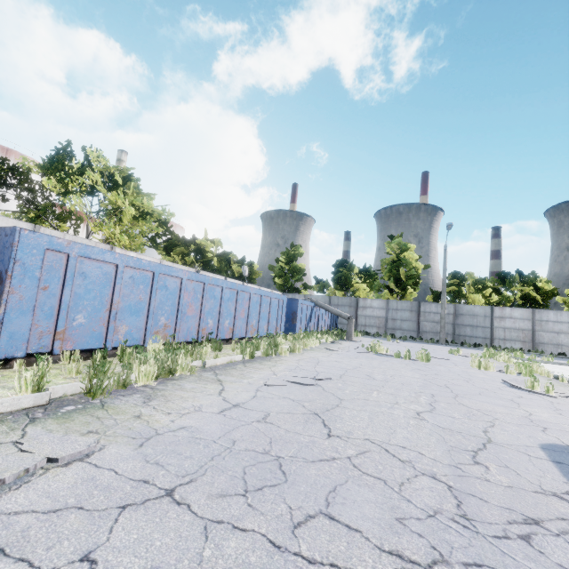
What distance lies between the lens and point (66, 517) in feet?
5.57

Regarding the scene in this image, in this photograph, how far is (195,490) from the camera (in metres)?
2.06

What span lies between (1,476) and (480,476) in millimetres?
3808

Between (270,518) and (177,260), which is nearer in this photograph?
(270,518)

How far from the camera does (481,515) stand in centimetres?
209

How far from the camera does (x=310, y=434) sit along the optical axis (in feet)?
10.6

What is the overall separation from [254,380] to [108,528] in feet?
12.7

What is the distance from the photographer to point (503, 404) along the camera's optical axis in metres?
5.45

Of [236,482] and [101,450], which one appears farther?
[101,450]

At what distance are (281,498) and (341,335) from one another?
17.0 meters

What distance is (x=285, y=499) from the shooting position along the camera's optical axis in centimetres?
206

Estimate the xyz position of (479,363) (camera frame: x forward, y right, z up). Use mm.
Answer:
(10344, 7095, -2861)

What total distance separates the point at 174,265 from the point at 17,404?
14760 mm

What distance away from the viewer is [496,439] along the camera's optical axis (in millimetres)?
3619

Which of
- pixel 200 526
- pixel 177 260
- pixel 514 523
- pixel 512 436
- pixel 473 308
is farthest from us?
pixel 473 308

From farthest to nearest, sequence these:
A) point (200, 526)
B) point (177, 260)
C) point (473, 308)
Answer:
point (473, 308) → point (177, 260) → point (200, 526)

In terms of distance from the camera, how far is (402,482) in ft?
7.97

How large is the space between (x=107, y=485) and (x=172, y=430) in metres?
0.98

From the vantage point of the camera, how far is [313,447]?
2.92 metres

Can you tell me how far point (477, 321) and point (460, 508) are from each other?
28175 millimetres

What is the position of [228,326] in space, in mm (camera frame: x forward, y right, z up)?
(10305, -2045, -1530)

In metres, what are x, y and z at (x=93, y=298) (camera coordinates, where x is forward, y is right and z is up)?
(5.79, -3.88, -0.28)

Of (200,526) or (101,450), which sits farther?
(101,450)
